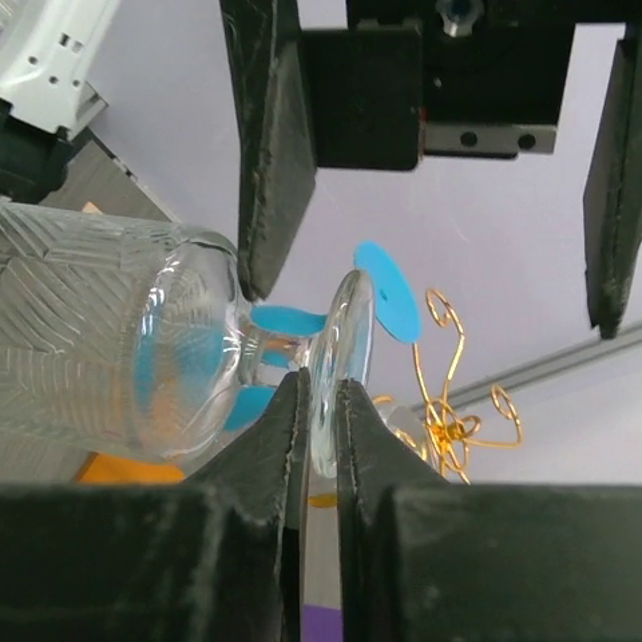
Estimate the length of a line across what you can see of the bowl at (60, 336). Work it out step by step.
True size: about 6.2 cm
Edge pixels: (108, 454), (160, 222)
Size in pixels = sqrt((160 - 108)^2 + (454 - 222)^2) = 238 px
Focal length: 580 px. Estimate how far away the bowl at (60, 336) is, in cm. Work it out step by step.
Depth = focal length * true size / size in pixels = 580 * 6.2 / 238 = 15.1 cm
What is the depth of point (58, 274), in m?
0.142
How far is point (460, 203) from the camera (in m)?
0.810
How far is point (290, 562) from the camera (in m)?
0.056
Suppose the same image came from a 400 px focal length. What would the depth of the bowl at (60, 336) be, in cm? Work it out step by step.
Depth = focal length * true size / size in pixels = 400 * 6.2 / 238 = 10.4 cm
